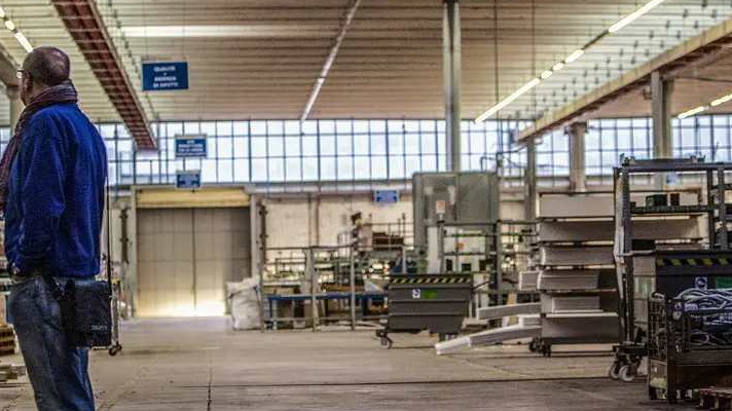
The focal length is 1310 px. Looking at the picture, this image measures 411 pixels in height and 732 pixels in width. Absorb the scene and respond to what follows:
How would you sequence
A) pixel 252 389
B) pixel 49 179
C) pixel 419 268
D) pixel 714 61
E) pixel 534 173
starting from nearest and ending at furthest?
pixel 49 179, pixel 252 389, pixel 419 268, pixel 714 61, pixel 534 173

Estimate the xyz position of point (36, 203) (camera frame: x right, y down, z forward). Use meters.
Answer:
(-1.21, -0.01, 4.75)

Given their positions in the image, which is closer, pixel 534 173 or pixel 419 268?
pixel 419 268

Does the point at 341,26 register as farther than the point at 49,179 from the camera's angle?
Yes

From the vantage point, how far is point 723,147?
4924cm

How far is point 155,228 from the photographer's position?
4935 cm

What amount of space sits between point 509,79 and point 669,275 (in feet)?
94.3

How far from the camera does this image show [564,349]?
1937cm

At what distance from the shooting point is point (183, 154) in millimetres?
39158

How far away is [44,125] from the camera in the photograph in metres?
4.84

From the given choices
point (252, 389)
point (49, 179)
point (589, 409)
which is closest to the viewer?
point (49, 179)

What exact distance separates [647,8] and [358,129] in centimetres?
2169

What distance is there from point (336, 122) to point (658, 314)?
3855cm

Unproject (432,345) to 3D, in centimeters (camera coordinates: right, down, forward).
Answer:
(109, 231, 2156)

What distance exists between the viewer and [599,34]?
33.1 meters

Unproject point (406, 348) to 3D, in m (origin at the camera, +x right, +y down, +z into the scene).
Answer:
(0.65, 2.29, 20.94)

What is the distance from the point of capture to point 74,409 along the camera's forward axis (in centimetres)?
480

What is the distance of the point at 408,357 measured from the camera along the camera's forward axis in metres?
18.4

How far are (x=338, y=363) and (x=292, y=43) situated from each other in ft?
57.3

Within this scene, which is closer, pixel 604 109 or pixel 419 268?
pixel 419 268

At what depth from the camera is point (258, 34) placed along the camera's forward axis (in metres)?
31.8

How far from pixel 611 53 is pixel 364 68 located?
7047 millimetres

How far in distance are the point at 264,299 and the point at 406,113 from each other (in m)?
19.3
